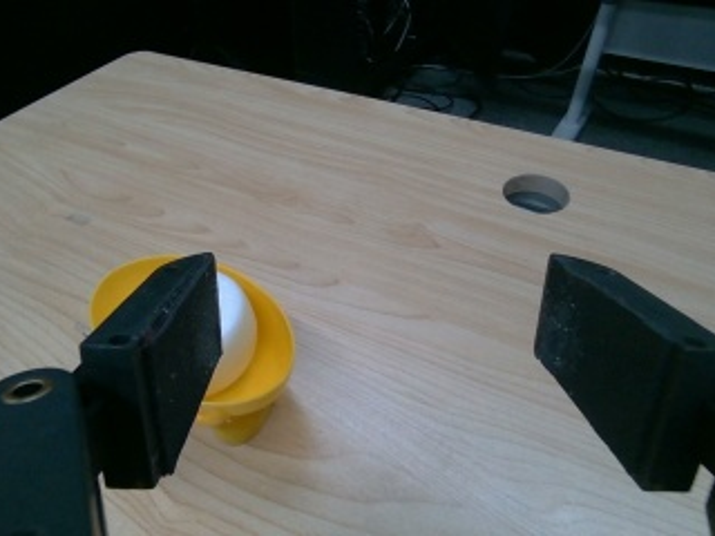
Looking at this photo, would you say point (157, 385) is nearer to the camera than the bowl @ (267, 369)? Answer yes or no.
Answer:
yes
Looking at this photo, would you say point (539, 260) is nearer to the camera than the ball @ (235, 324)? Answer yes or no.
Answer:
no
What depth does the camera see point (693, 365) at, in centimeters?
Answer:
6.7 centimeters
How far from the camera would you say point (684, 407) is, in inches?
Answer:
2.7 inches
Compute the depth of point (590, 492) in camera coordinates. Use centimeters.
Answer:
23.0 centimeters
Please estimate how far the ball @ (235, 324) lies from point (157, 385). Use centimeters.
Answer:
16.5 centimeters
